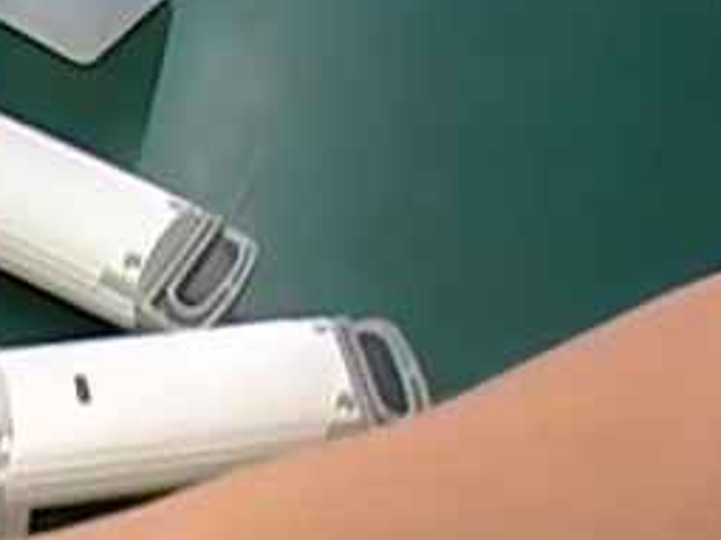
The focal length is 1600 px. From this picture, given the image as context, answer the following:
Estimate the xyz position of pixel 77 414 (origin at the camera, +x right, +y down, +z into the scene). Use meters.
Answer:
(-0.063, 0.032, 0.355)

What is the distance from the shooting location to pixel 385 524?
1.066 feet

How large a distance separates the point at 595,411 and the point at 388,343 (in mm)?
67

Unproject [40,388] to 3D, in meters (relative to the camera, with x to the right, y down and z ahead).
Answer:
(-0.072, 0.027, 0.357)

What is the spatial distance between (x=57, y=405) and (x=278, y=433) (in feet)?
0.17

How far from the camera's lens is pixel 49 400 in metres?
0.35

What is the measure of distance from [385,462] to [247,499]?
0.108ft

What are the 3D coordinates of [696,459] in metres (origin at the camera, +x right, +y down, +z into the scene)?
(0.072, 0.041, 0.353)

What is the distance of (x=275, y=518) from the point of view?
318 mm

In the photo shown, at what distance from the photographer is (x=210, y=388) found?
0.37 metres

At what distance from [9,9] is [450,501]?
230mm

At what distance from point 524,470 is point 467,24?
2.172 ft

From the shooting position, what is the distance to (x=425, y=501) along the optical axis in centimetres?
33.0

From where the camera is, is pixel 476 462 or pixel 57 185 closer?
pixel 476 462

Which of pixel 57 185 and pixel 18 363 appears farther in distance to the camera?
pixel 57 185

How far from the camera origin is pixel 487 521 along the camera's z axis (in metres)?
0.33

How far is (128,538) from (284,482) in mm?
36

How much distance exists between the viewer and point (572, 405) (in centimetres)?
35.3

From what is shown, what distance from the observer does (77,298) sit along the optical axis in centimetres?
39.8

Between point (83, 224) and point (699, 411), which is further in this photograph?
point (83, 224)

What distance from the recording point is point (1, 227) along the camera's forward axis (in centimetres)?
39.6
